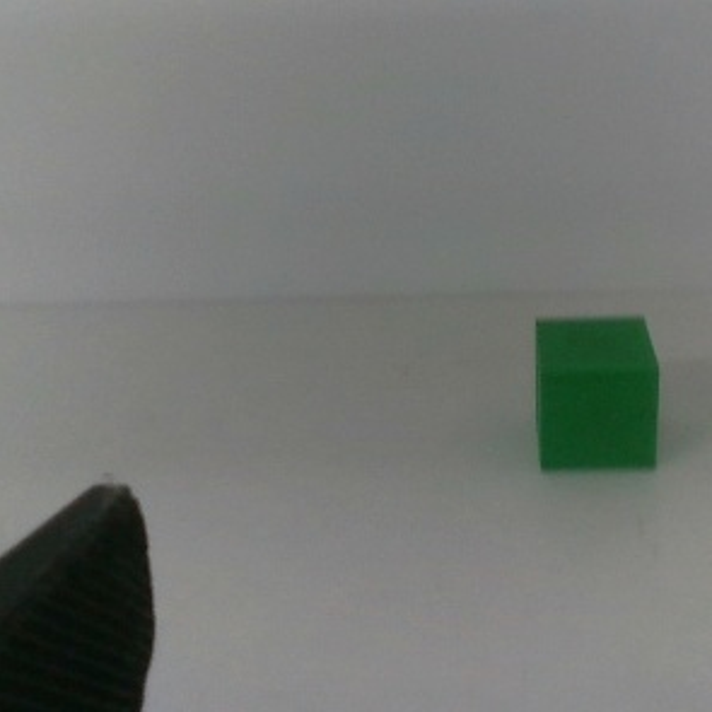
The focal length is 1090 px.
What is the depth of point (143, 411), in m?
0.531
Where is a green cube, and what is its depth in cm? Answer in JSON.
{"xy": [594, 397], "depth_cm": 46.2}
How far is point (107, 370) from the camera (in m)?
0.564
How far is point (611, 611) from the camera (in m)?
0.400
